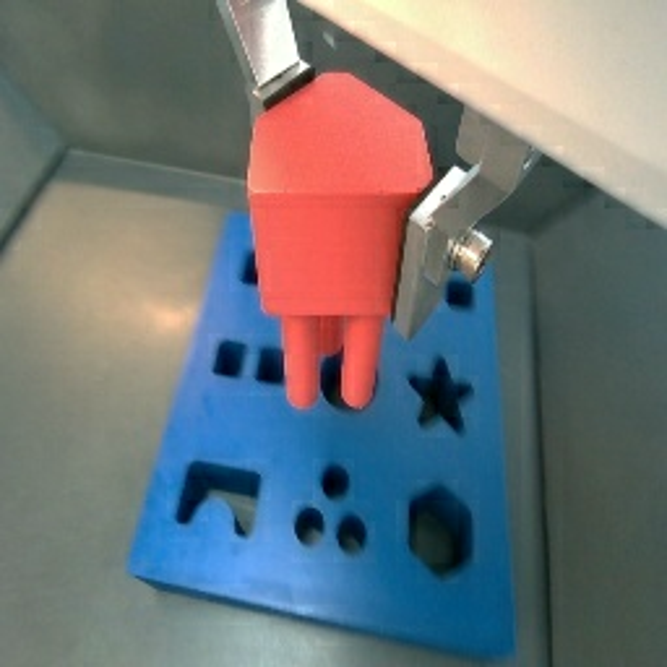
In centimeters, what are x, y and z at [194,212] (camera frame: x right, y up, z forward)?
(-14.1, 9.7, 43.5)

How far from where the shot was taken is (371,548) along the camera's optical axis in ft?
0.808

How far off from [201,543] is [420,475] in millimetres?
142

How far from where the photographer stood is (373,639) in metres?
0.267

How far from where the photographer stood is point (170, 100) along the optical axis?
1.361ft

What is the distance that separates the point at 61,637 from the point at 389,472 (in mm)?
236

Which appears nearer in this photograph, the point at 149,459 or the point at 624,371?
the point at 624,371

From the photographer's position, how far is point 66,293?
1.286 ft

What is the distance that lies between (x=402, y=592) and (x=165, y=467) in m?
0.162

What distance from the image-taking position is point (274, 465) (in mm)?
269

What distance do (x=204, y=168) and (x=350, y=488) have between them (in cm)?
32.9

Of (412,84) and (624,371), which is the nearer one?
(624,371)

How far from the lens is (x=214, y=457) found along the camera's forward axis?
27.1 centimetres

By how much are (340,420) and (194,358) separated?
0.376ft

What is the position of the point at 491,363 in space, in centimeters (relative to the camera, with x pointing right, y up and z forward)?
(12.2, -1.7, 29.8)

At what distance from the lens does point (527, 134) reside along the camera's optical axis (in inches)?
2.78

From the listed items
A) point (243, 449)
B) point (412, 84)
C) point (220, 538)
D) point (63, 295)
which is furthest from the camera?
point (63, 295)

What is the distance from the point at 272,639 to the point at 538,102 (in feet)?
0.920

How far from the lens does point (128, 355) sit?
0.362 m

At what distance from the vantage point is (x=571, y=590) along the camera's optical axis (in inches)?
10.34

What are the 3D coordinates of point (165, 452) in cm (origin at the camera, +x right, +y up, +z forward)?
(-10.8, -6.0, 27.3)

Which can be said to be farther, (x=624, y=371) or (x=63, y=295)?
(x=63, y=295)

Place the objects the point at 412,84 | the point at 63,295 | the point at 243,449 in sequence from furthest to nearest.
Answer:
1. the point at 63,295
2. the point at 412,84
3. the point at 243,449
